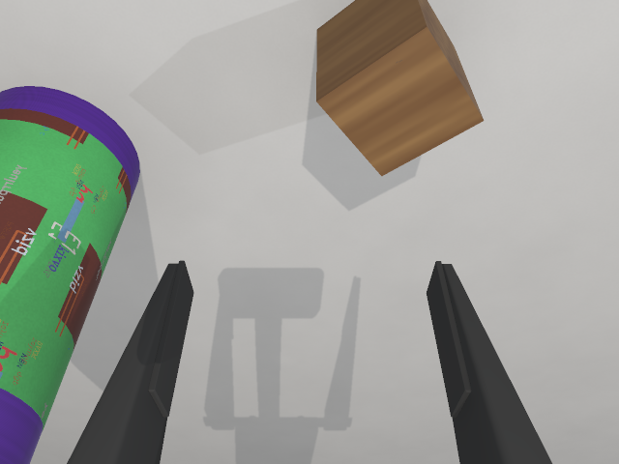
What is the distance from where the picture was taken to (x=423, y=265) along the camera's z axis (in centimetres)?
25.1

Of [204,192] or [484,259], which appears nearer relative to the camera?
[204,192]

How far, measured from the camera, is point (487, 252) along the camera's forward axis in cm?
24.3

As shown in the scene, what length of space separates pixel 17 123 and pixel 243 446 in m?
0.377

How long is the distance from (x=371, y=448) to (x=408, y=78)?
0.408m

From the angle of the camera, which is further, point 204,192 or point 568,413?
point 568,413

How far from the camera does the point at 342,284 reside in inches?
10.42

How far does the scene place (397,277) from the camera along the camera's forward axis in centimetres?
26.0

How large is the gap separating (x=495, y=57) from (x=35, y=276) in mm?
163

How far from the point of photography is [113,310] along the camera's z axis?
0.941ft

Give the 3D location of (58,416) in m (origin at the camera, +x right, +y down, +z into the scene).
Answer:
(-0.212, 0.155, 0.405)

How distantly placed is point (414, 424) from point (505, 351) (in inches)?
5.23

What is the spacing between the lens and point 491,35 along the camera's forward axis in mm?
162

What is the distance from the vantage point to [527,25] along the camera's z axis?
15.9 cm

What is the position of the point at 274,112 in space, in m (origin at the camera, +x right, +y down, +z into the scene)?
(-0.013, -0.046, 0.185)

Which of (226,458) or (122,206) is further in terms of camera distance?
(226,458)

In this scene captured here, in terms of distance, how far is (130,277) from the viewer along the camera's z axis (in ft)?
0.862

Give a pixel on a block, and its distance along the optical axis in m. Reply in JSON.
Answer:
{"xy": [393, 75], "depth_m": 0.125}
